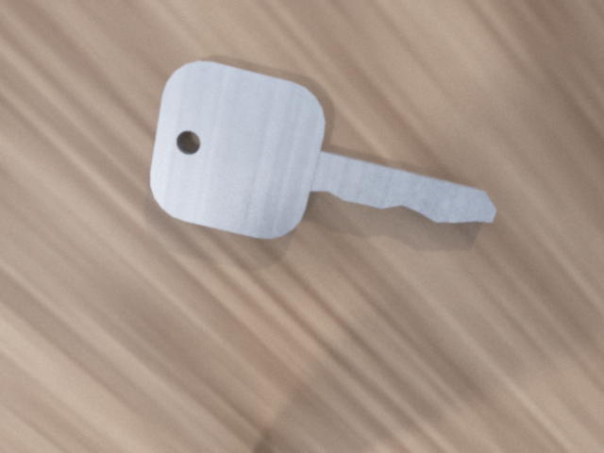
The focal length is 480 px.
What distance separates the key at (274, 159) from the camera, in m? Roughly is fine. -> Roughly 0.08m.
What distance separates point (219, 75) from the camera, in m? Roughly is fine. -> Roughly 0.08m.
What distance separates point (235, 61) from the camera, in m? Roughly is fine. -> Roughly 0.08m.
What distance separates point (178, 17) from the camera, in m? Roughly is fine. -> Roughly 0.08m.
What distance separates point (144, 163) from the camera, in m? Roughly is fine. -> Roughly 0.08m.
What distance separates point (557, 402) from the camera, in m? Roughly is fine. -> Roughly 0.10m.
